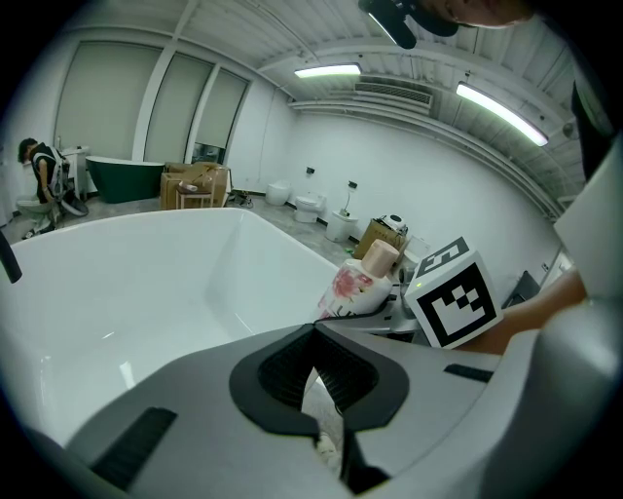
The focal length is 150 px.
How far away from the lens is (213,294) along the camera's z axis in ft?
2.214

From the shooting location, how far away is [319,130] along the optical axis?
296.5cm

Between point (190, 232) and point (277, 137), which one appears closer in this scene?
point (190, 232)

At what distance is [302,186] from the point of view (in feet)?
11.670

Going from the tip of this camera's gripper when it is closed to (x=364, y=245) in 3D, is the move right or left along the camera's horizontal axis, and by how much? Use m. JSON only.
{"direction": "right", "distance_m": 0.819}

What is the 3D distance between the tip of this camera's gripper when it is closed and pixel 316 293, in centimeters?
45.3

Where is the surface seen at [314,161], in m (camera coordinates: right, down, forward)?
(0.072, -2.112, 3.215)

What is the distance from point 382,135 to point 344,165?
990 millimetres

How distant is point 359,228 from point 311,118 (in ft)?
10.023

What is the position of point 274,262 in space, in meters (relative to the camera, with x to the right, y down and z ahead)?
(-0.162, 0.058, 0.632)

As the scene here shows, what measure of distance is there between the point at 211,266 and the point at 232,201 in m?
2.433

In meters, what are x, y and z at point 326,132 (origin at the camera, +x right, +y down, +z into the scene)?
(0.343, -2.741, 2.893)

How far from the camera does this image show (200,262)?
0.608 meters

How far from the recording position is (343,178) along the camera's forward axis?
9.734 feet

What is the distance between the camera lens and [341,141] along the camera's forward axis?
2782 mm

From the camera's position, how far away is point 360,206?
2.905 meters

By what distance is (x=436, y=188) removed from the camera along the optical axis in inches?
81.44

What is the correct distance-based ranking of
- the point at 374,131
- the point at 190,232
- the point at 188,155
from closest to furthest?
the point at 190,232, the point at 188,155, the point at 374,131

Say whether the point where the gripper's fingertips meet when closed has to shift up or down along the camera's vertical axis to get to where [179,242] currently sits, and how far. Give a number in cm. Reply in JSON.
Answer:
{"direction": "up", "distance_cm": 8.4}

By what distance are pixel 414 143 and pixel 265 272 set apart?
3.290 m

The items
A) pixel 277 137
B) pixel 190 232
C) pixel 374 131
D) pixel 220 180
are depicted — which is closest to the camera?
pixel 190 232

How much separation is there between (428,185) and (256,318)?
317.8cm

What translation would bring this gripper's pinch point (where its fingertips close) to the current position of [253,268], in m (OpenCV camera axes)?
(-0.288, 0.039, 0.566)

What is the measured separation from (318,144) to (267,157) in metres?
1.354

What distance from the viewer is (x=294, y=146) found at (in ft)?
11.229

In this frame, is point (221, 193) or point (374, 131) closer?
point (221, 193)

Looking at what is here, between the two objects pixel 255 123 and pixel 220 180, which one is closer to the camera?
pixel 220 180
